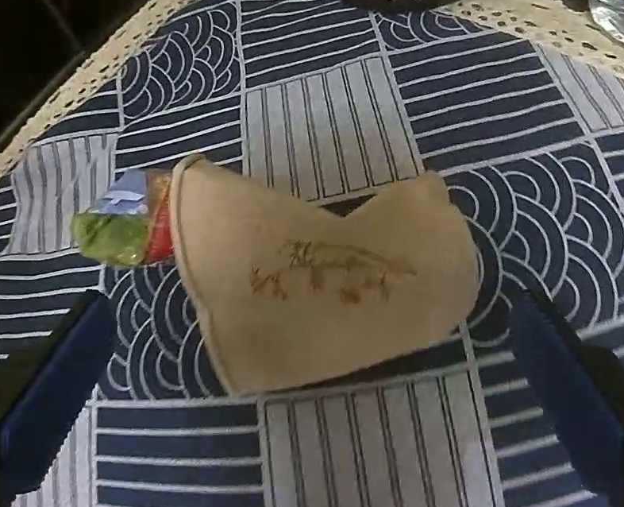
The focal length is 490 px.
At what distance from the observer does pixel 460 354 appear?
0.15 meters

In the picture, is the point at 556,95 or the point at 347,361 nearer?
the point at 347,361

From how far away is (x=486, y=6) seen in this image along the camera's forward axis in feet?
0.71

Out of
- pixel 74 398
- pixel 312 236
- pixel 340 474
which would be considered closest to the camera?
pixel 74 398

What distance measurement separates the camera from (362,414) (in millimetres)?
156

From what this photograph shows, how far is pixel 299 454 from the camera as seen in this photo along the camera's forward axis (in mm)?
155

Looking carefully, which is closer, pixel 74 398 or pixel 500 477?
pixel 74 398

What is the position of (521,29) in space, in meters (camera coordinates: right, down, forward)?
(0.104, -0.105, 0.203)

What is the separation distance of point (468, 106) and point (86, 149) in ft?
0.65

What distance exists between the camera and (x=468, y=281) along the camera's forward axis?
12.4cm

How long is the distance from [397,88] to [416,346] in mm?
128

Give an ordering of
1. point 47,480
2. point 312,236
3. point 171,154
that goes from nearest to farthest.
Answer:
1. point 312,236
2. point 47,480
3. point 171,154

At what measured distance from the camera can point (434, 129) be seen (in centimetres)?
19.5

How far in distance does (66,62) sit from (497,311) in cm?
69.5

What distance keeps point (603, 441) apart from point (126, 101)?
26.5cm

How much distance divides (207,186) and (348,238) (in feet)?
0.14

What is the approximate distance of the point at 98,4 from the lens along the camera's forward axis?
1.406ft

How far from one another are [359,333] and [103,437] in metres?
0.12

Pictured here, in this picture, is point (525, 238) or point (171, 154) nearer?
point (525, 238)

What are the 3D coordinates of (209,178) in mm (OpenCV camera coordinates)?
(-28, -20, 132)

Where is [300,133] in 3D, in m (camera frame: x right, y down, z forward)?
(-0.005, -0.053, 0.212)

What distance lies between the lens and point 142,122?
0.24m

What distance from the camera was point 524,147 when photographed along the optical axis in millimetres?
179
